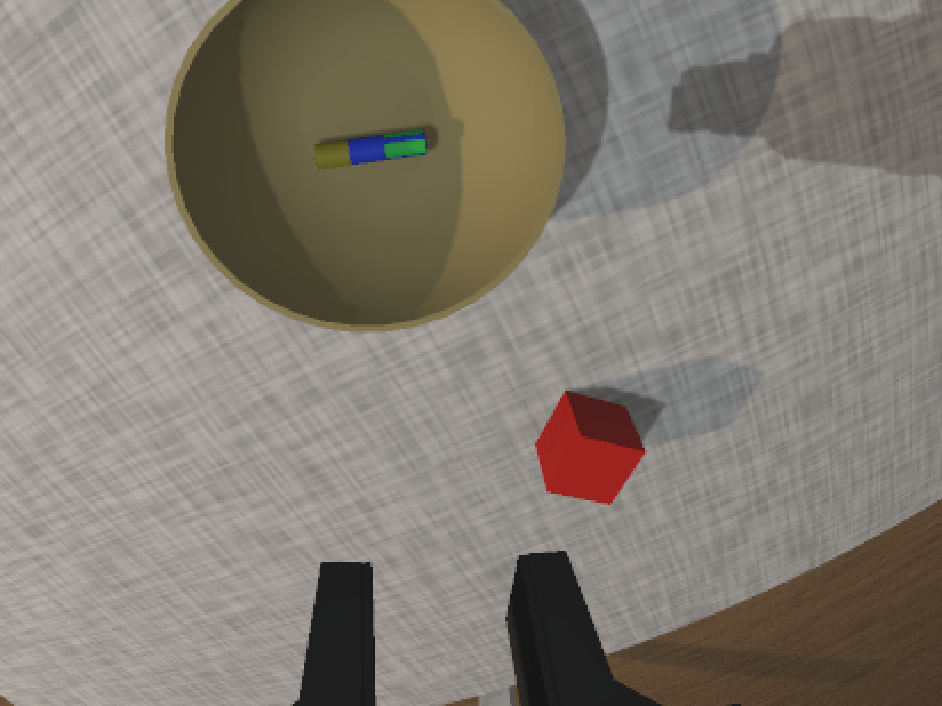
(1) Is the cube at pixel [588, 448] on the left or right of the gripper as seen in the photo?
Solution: right
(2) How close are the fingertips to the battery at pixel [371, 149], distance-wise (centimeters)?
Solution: approximately 19.7 cm
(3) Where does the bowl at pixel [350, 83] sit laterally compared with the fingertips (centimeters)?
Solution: left 1.6 cm
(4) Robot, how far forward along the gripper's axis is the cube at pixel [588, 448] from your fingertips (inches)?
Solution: approximately 6.6 in
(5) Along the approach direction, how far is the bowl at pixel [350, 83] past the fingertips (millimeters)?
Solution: approximately 208 mm
